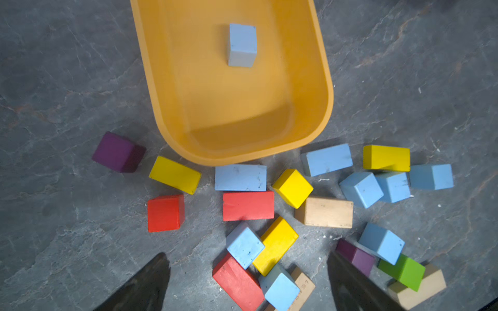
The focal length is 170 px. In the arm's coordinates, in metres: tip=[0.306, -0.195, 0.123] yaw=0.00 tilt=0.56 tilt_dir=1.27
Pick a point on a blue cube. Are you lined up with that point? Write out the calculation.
Blue cube: pixel (431, 177)
Where the gripper would land: (231, 210)
Gap right in the image ≈ 0.261 m
Gap up in the image ≈ 0.032 m
Image right, in the arm's axes = (cos(yaw), sin(yaw)) = (cos(0.00), sin(0.00)) = (1.000, 0.000)
Image up, in the arm's axes = (-sin(yaw), cos(yaw)) = (0.000, 1.000)
Move = gap right * image right + gap up * image up = 0.261 * (1.000, 0.000) + 0.032 * (0.000, 1.000) = (0.261, 0.032) m
Target = tip + move = (0.306, -0.195) + (0.261, 0.032) = (0.567, -0.163) m
Length of the move = sqrt(0.261^2 + 0.032^2) = 0.263 m
Lined up (within 0.02 m)? 0.263 >= 0.02, so no
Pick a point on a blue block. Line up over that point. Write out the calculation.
Blue block: pixel (331, 159)
Where the gripper would land: (231, 210)
Gap right in the image ≈ 0.125 m
Gap up in the image ≈ 0.055 m
Image right, in the arm's axes = (cos(yaw), sin(yaw)) = (cos(0.00), sin(0.00)) = (1.000, 0.000)
Image up, in the arm's axes = (-sin(yaw), cos(yaw)) = (0.000, 1.000)
Move = gap right * image right + gap up * image up = 0.125 * (1.000, 0.000) + 0.055 * (0.000, 1.000) = (0.125, 0.055) m
Target = tip + move = (0.306, -0.195) + (0.125, 0.055) = (0.431, -0.140) m
Length of the move = sqrt(0.125^2 + 0.055^2) = 0.137 m
Lined up to begin with (within 0.02 m)? 0.137 >= 0.02, so no
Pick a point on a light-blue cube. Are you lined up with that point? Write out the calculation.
Light-blue cube: pixel (379, 240)
Where the gripper would land: (231, 210)
Gap right in the image ≈ 0.179 m
Gap up in the image ≈ -0.038 m
Image right, in the arm's axes = (cos(yaw), sin(yaw)) = (cos(0.00), sin(0.00)) = (1.000, 0.000)
Image up, in the arm's axes = (-sin(yaw), cos(yaw)) = (0.000, 1.000)
Move = gap right * image right + gap up * image up = 0.179 * (1.000, 0.000) + (-0.038) * (0.000, 1.000) = (0.179, -0.038) m
Target = tip + move = (0.306, -0.195) + (0.179, -0.038) = (0.485, -0.233) m
Length of the move = sqrt(0.179^2 + (-0.038)^2) = 0.183 m
Lined up (within 0.02 m)? 0.183 >= 0.02, so no
